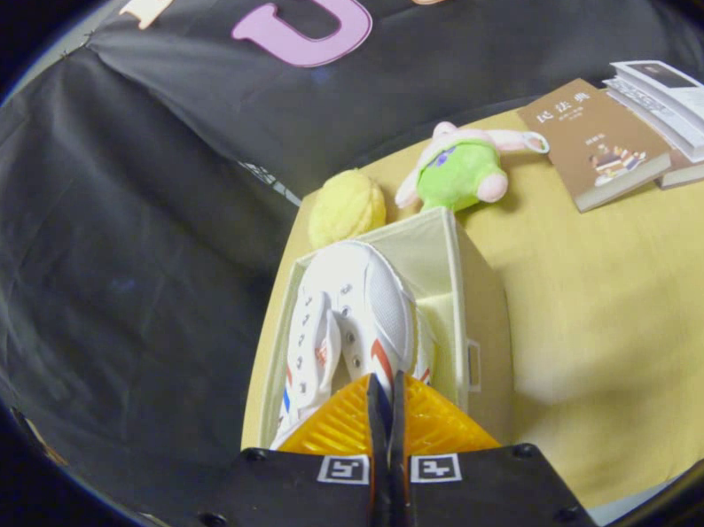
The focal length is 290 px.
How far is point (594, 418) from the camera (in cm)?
21.0
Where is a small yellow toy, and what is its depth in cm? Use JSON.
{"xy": [348, 213], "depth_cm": 47.7}
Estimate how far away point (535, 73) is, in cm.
49.3
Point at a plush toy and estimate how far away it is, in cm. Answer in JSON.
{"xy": [458, 177], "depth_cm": 36.8}
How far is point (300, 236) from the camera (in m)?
0.705
